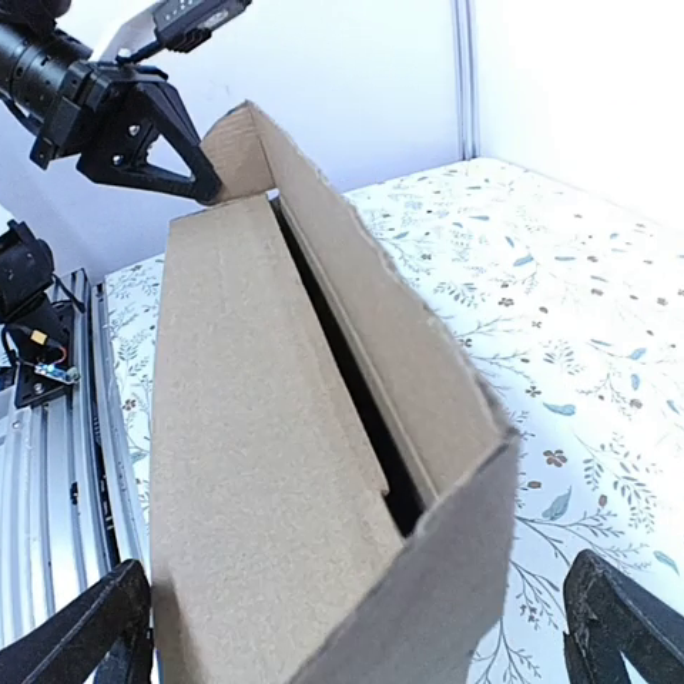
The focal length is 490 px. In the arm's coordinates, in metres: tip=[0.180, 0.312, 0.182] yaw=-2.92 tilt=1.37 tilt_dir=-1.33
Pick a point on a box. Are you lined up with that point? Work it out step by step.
Box: at (289, 580)
Going straight down, the gripper lands at: (356, 589)
Gap right in the image ≈ -0.013 m
Gap up in the image ≈ 0.000 m
Image right, in the arm's axes = (cos(yaw), sin(yaw)) = (cos(-2.92), sin(-2.92)) = (-0.976, -0.220)
Image up, in the arm's axes = (-sin(yaw), cos(yaw)) = (0.220, -0.976)
Move = gap right × image right + gap up × image up = -0.013 × (-0.976, -0.220) + 0.000 × (0.220, -0.976) = (0.013, 0.003) m
Target = tip + move = (0.180, 0.312) + (0.013, 0.003) = (0.193, 0.315) m
Length of the move = √(0.013² + 0.003²) = 0.013 m
Lined up (within 0.02 m)? 0.013 < 0.02, so yes
